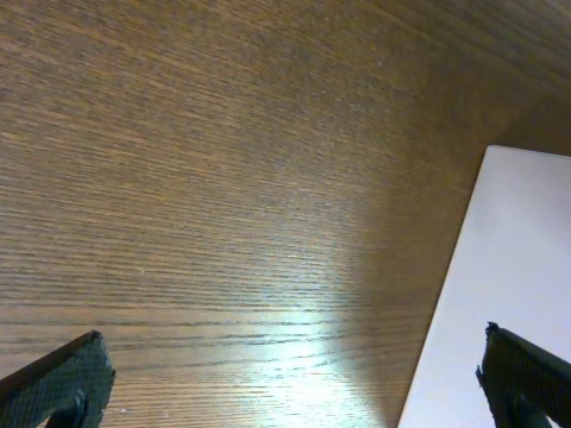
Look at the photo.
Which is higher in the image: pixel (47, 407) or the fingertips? the fingertips
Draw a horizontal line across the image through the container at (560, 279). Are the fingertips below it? yes
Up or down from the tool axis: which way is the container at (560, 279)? down
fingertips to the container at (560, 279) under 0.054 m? no
